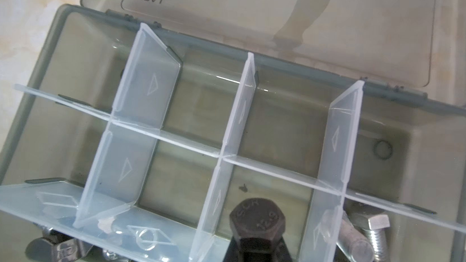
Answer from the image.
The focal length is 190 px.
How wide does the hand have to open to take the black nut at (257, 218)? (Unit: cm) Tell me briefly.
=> The breadth of the black nut at (257, 218) is about 2 centimetres.
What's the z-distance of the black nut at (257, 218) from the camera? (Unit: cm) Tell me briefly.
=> In camera coordinates, the black nut at (257, 218) has a depth of 8 centimetres.
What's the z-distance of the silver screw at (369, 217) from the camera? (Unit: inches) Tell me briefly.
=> The range from the camera to the silver screw at (369, 217) is 5 inches.
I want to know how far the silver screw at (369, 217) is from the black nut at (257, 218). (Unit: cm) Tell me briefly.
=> The silver screw at (369, 217) and the black nut at (257, 218) are 10 centimetres apart.
